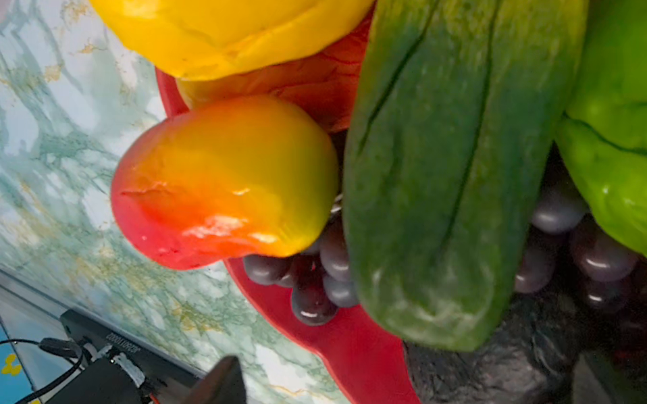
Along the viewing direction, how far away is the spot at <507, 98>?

8.4 cm.

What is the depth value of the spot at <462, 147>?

8.8 cm.

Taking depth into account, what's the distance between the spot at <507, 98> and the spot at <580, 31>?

2.0 cm.

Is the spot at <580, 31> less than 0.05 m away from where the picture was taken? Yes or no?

No.

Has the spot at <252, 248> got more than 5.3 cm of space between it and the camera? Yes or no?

Yes.

